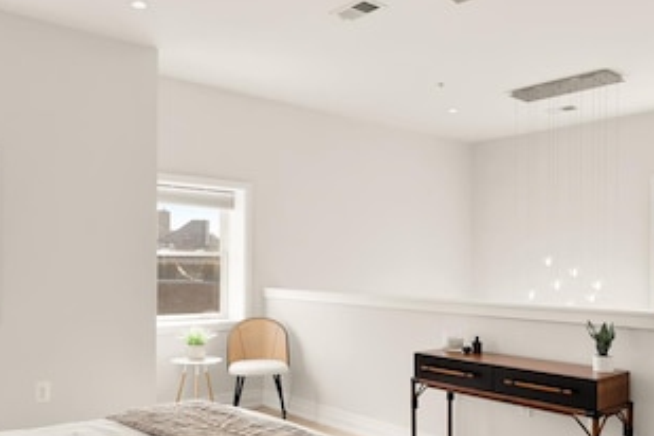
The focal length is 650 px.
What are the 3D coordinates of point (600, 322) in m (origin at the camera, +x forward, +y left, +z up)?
(3.48, -1.46, -0.57)

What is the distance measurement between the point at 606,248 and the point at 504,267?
1.15 metres

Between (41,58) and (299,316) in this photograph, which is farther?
(299,316)

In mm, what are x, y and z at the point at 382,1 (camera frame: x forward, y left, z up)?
(3679, -299, 1185)

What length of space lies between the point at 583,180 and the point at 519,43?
105 inches

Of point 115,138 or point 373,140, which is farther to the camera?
point 373,140

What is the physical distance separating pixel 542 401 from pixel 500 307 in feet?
2.47

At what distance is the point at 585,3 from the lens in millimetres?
3698

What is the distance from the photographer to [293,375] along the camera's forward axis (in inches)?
211

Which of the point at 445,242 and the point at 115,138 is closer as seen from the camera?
the point at 115,138

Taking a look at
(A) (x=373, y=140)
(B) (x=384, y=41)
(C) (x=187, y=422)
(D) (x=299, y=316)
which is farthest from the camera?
(A) (x=373, y=140)

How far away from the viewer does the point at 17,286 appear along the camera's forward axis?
3794 millimetres

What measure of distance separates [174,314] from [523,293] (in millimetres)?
3799

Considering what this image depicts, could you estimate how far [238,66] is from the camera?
485cm

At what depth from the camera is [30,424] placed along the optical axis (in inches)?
150

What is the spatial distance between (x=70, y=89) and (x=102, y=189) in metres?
0.64

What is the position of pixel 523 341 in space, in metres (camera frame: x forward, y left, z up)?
(3.81, -1.16, -0.74)

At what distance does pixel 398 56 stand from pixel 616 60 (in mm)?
1529

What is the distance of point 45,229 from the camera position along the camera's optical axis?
391 centimetres

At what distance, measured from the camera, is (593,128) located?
6.49 meters

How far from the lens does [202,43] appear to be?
14.2 feet

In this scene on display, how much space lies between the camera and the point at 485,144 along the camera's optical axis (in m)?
7.46

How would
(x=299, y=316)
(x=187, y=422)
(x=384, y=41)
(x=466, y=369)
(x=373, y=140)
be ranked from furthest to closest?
(x=373, y=140), (x=299, y=316), (x=384, y=41), (x=466, y=369), (x=187, y=422)
